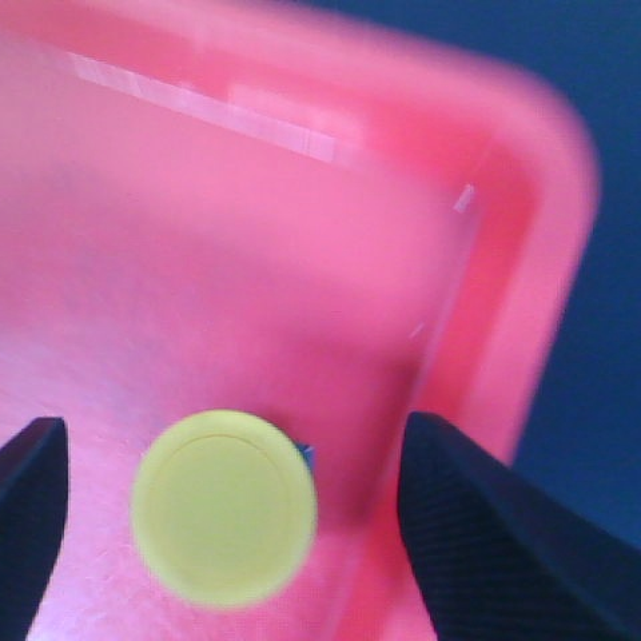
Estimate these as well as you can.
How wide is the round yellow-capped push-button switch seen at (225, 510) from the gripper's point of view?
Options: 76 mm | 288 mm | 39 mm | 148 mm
39 mm
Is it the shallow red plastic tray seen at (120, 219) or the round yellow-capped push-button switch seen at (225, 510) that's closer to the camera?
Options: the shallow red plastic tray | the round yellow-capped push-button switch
the round yellow-capped push-button switch
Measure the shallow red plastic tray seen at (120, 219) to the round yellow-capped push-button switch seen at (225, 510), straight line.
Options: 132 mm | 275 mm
132 mm
